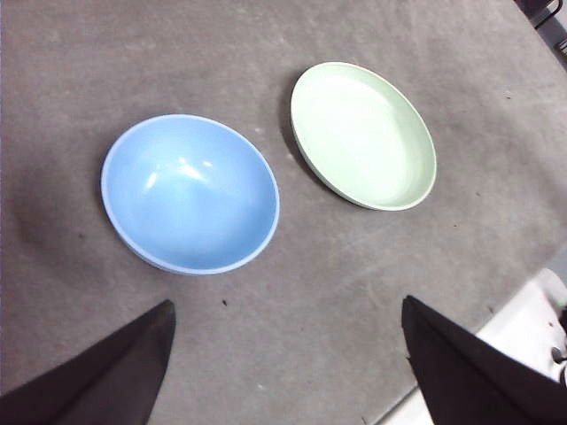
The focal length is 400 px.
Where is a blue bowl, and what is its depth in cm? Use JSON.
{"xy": [191, 198], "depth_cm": 35.0}
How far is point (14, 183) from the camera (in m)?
0.30
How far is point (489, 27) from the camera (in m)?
0.79
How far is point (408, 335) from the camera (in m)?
0.11
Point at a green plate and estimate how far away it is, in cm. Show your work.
Location: (363, 137)
Opposite edges: (301, 76), (423, 198)
Size in the image = √((423 - 301)² + (198 - 76)²) = 173 px
True size ≈ 19.7 cm
Distance = focal length × true size / size in the image = 400 × 19.7 / 173 = 45.5 cm
